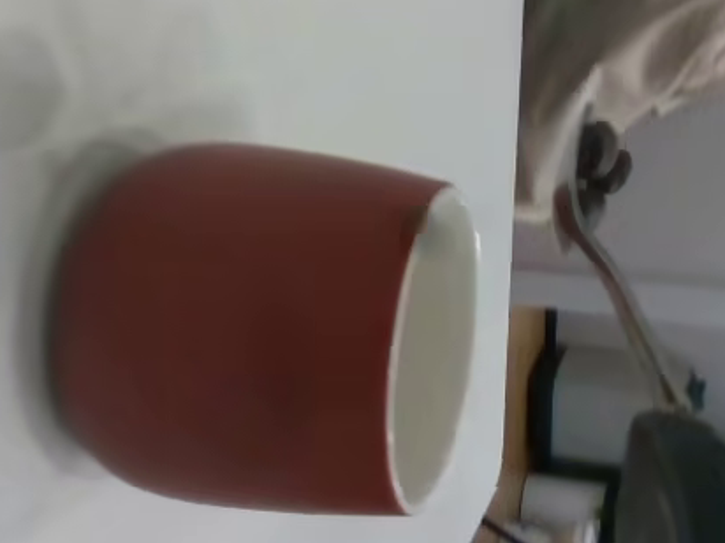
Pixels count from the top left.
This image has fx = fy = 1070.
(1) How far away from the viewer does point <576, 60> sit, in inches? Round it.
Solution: Depth: 42 inches.
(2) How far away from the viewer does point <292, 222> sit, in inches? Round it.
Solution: Depth: 9 inches.
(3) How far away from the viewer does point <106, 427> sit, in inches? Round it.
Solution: Depth: 10 inches.
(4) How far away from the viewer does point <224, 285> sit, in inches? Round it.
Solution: Depth: 9 inches.
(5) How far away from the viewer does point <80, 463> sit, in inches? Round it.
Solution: Depth: 11 inches.
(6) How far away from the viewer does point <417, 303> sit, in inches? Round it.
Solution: Depth: 11 inches.
